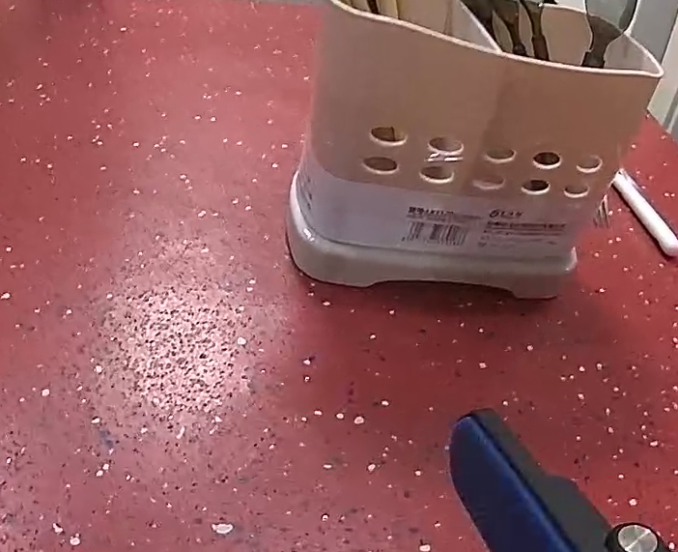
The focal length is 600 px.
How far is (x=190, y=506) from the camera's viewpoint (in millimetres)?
181

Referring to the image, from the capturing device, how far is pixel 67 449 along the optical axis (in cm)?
18.4

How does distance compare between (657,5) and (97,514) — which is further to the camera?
(657,5)

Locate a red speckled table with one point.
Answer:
(19, 197)

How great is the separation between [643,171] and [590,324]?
196mm

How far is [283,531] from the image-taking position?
0.599ft

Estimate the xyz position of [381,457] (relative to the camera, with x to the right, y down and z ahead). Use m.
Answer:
(0.017, 0.065, 0.210)

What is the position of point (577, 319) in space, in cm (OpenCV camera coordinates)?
(12.0, 2.2, 28.2)

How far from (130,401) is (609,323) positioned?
0.230 metres

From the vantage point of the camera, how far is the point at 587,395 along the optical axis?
24.8cm

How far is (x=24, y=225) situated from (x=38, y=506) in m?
0.146

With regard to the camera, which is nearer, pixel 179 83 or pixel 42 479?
pixel 42 479

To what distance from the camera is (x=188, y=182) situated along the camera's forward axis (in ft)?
0.993

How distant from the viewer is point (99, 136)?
1.049 ft

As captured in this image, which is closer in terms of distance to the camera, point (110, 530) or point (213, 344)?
point (110, 530)

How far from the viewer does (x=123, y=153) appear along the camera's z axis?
31.2 centimetres

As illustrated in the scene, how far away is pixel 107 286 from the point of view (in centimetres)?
24.2

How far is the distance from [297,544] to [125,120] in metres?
0.265
